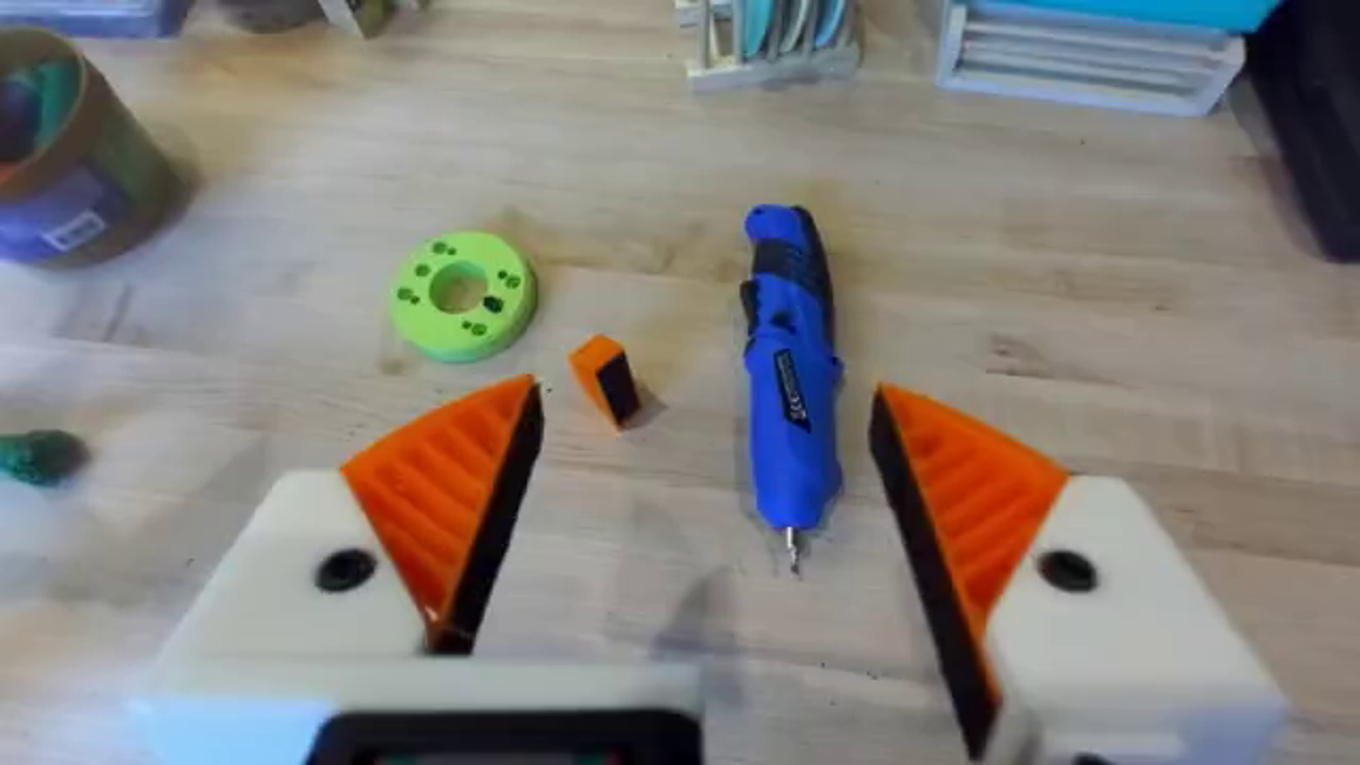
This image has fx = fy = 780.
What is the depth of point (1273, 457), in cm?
44.3
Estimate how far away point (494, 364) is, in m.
0.49
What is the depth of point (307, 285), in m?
0.52
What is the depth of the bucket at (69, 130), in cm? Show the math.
True size ~ 13.1 cm
Opposite edges: (88, 60), (88, 264)
Size in pixels = 264 - 60 = 204 px
Depth = focal length * true size / size in pixels = 780 * 13.1 / 204 = 50.1 cm
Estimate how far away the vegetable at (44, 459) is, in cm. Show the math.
True size ~ 3.4 cm
Opposite edges: (44, 430), (44, 487)
Size in pixels = 487 - 430 = 57 px
Depth = focal length * true size / size in pixels = 780 * 3.4 / 57 = 46.5 cm
